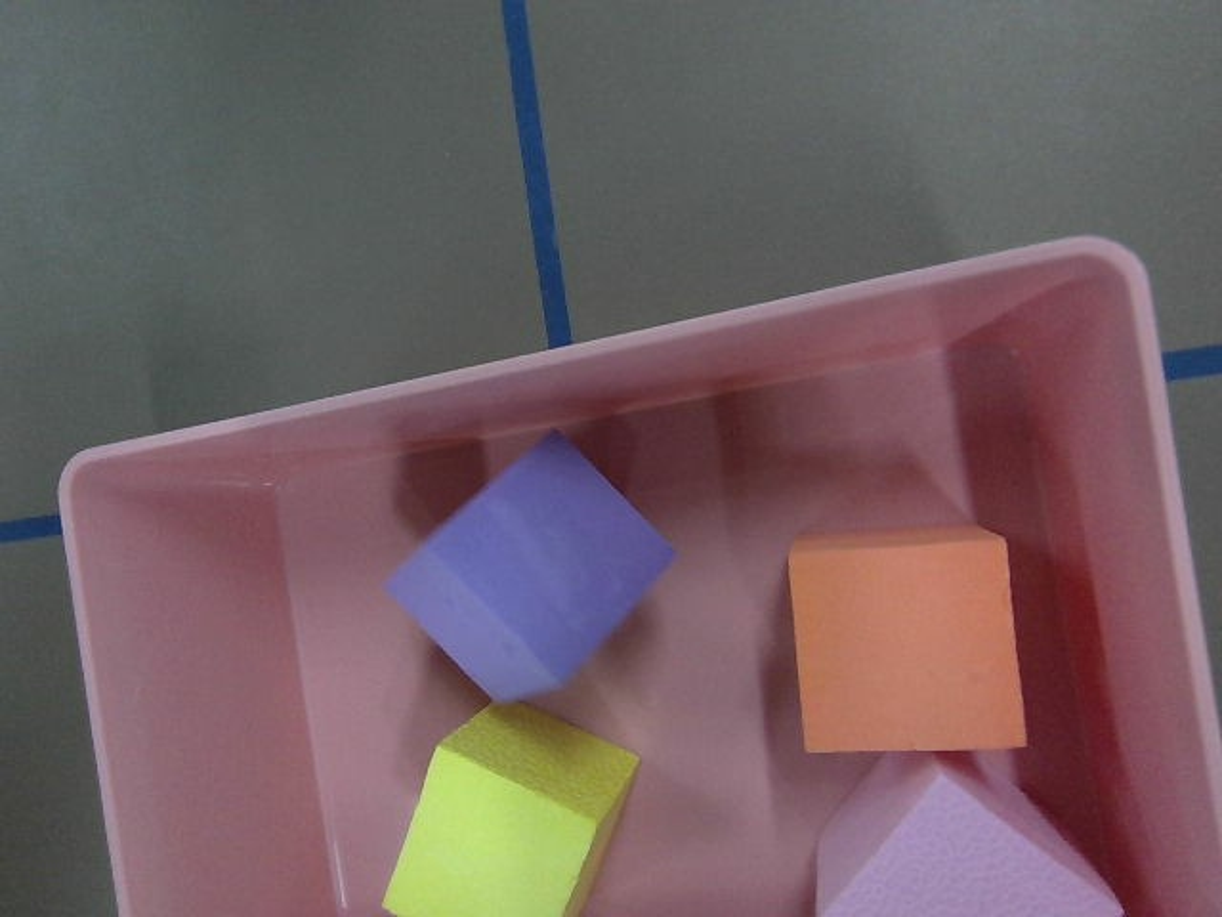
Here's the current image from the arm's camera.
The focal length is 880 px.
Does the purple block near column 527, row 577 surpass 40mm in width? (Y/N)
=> Y
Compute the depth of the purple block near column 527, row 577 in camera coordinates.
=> 28.8cm
